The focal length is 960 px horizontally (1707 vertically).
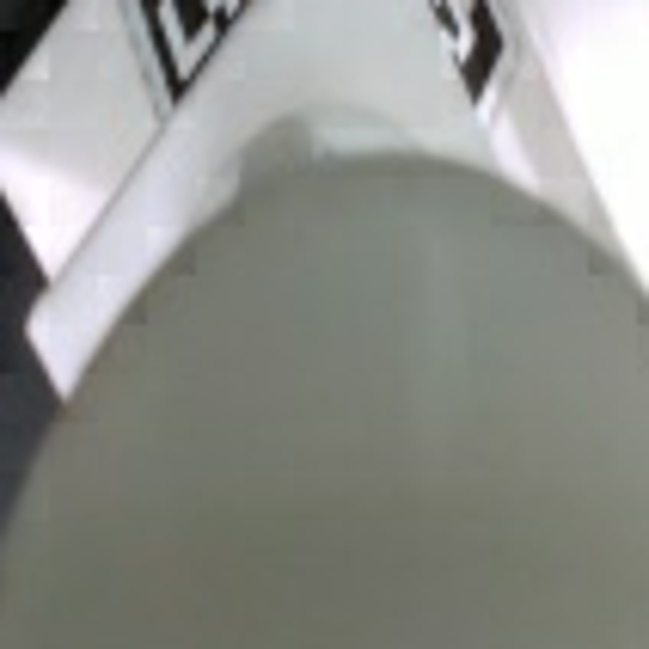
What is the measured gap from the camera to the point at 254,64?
0.122 meters

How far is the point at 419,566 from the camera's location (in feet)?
0.220

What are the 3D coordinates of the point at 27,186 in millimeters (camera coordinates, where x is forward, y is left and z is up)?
(174, 54, 14)

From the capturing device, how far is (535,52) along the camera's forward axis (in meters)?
0.177

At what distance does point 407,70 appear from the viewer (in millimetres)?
124

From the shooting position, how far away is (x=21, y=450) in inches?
7.74

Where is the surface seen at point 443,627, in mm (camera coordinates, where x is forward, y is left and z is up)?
(67, -8, -12)

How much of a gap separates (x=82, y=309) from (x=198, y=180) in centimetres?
1.9

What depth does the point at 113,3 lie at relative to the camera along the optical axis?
169 millimetres

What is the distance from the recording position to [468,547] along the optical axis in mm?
67

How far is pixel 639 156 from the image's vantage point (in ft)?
0.536

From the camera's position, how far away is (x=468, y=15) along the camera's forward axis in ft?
0.563

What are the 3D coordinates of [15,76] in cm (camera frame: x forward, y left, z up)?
(17.4, 5.6, 2.5)
